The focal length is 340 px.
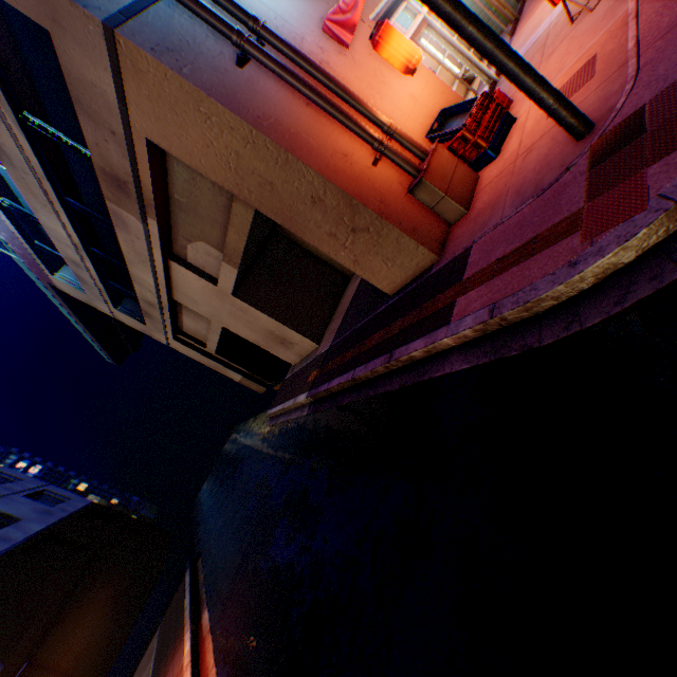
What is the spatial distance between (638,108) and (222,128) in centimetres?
517

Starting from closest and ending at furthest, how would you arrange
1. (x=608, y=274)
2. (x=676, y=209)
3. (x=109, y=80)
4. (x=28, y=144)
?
(x=676, y=209), (x=608, y=274), (x=109, y=80), (x=28, y=144)

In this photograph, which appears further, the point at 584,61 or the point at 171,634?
the point at 171,634

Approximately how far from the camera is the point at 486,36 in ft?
11.2

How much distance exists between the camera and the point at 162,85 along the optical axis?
500 cm

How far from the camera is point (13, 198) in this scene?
11.7 m

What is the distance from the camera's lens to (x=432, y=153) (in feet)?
19.1

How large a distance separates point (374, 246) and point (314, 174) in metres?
1.61

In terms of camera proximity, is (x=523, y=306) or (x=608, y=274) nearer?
(x=608, y=274)

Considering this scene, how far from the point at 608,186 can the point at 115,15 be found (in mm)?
6494

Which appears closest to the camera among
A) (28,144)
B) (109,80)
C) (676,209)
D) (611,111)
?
(676,209)

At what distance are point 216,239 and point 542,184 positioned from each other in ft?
24.6

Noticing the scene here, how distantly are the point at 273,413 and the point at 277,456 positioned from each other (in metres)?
3.49

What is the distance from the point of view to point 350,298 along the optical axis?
35.7 ft

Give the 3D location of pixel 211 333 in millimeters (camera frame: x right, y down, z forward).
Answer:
(-5640, -211, 14977)

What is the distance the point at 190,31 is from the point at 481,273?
559 cm

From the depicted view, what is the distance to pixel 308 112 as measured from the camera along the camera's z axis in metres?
5.55

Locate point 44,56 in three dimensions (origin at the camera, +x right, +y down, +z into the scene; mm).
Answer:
(-5400, -5186, 6227)

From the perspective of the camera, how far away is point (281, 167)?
5.43 meters

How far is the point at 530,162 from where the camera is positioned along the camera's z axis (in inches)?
183

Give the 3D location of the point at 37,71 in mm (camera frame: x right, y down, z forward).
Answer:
(-5866, -5206, 6598)

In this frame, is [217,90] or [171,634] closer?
[217,90]

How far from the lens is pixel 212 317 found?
1325 cm
